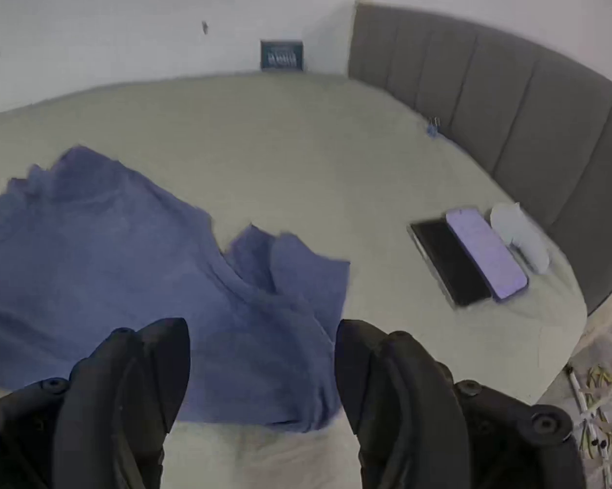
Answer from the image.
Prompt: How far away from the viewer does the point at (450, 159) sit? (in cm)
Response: 49.7 cm

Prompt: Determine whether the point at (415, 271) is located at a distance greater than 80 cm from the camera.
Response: No

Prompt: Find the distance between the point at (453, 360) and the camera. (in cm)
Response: 26.0 cm

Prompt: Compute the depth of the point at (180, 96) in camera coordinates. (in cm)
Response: 66.3 cm

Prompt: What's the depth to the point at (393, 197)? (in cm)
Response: 41.9 cm

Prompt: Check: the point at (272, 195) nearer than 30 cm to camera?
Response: No

